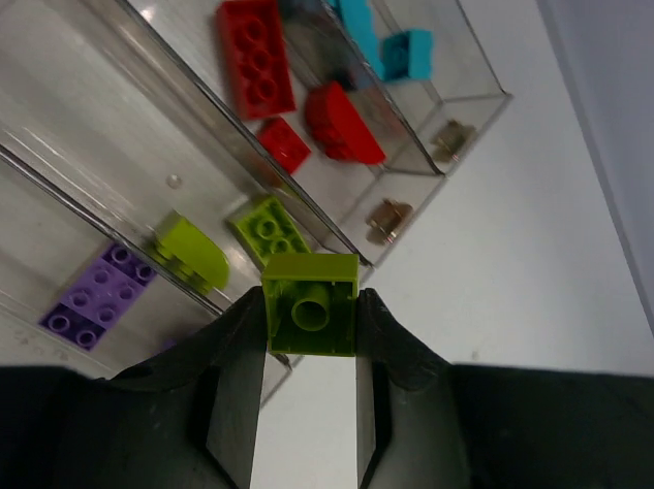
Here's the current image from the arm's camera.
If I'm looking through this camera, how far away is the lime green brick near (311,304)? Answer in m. 0.143 m from the camera.
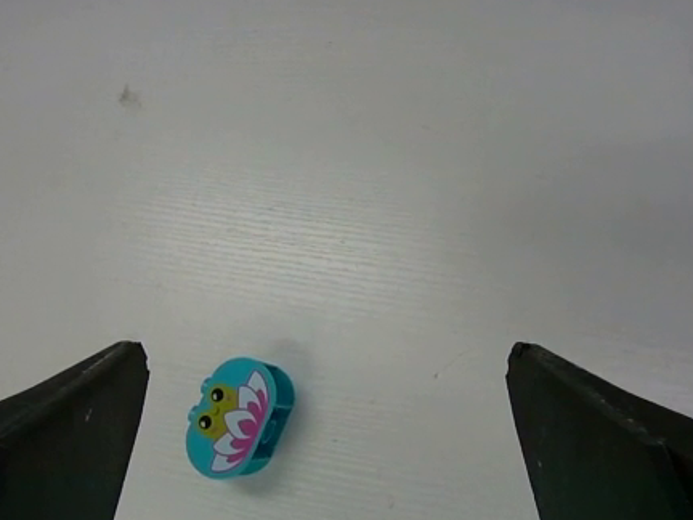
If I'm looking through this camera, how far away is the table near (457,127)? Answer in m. 0.359 m from the camera.
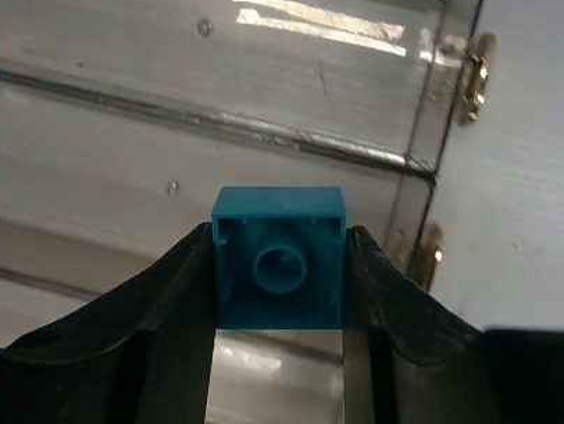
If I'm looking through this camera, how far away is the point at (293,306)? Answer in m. 0.139 m from the camera.
